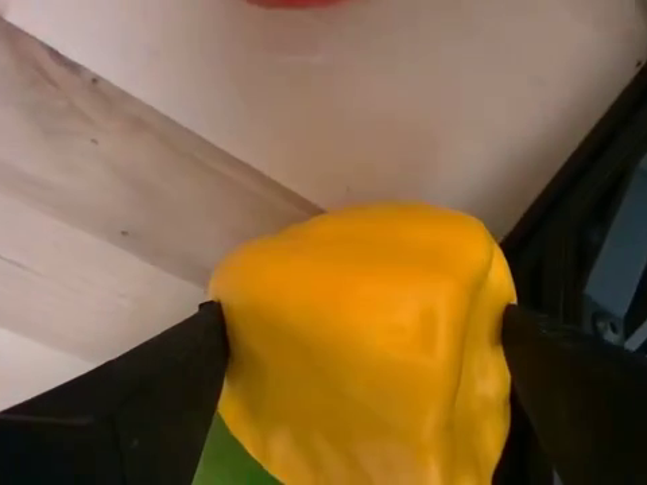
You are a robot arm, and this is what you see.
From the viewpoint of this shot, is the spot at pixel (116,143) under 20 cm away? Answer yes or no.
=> Yes
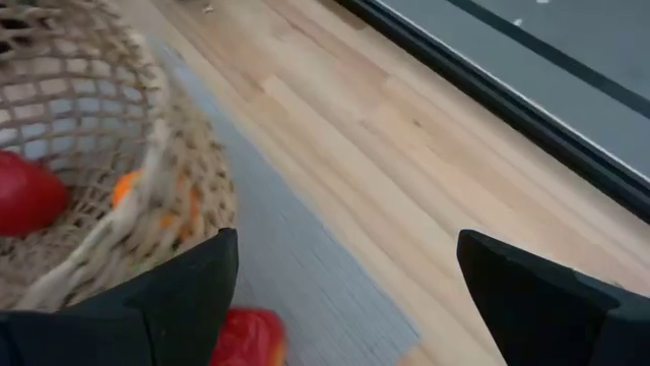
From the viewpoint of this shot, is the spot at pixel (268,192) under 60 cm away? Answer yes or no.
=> Yes
